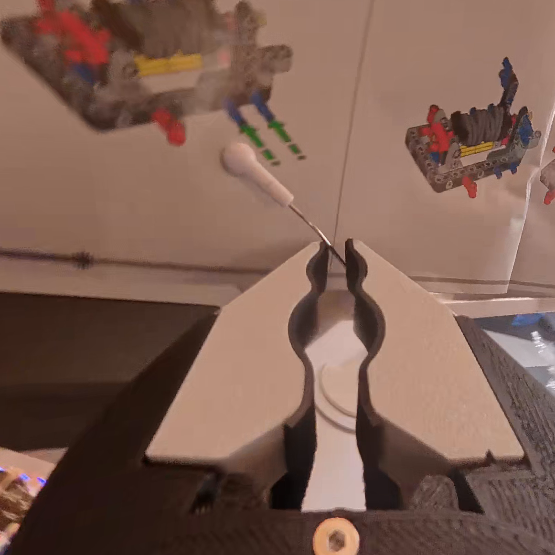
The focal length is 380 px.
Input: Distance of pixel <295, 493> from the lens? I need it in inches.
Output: 9.8 in.
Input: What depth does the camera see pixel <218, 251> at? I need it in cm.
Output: 14.4 cm.
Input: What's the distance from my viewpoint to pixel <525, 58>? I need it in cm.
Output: 15.8 cm.
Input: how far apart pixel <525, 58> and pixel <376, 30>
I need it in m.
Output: 0.079 m.
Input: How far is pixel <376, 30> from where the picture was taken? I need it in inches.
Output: 5.4 in.
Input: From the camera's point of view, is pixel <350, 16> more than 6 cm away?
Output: Yes.
